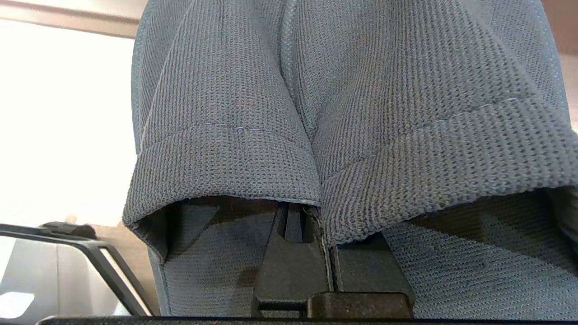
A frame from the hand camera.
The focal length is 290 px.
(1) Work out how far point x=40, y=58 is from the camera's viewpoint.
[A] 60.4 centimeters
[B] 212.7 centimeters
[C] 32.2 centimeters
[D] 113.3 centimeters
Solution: [A]
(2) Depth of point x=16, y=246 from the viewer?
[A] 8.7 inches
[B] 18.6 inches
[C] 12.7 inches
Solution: [C]
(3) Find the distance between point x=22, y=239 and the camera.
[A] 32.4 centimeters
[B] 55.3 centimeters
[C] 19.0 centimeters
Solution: [A]
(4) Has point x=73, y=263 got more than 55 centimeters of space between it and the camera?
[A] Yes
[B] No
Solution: [B]
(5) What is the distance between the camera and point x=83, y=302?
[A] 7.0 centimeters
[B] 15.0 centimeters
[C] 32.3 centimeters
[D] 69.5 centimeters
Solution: [C]
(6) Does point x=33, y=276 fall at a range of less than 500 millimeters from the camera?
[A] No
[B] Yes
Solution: [B]
